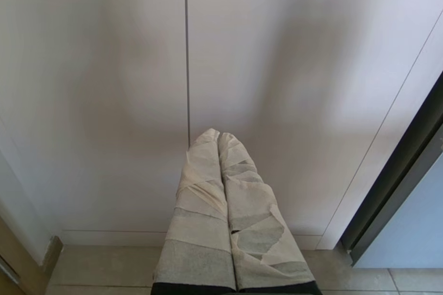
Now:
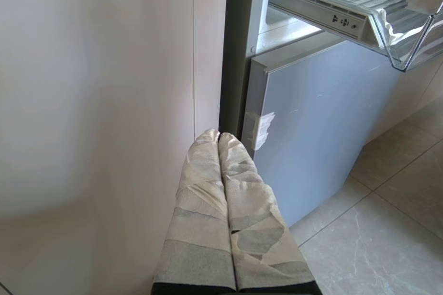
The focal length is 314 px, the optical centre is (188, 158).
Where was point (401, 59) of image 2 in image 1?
out of view
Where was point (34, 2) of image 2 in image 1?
out of view
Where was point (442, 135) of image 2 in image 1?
out of view
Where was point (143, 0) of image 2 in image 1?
out of view
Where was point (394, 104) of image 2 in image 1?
out of view
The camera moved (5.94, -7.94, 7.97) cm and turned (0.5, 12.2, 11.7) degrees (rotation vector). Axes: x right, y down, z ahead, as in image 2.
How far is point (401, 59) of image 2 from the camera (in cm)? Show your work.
In image 1: out of view, so can't triangulate
Depth by eye ≈ 45.9 cm
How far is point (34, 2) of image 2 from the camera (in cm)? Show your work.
In image 1: out of view, so can't triangulate
Depth by eye ≈ 34.5 cm
